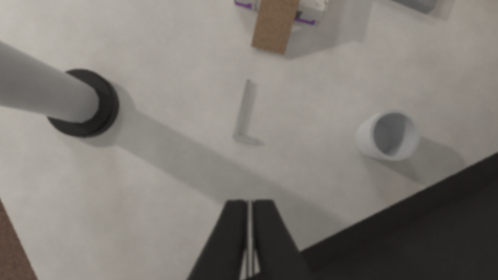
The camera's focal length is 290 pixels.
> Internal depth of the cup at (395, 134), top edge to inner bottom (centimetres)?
5.3
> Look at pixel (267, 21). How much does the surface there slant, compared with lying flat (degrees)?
39
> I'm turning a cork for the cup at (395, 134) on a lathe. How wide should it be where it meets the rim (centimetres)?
5.5
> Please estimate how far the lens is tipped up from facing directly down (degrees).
5
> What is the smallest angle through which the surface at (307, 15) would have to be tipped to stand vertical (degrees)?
0
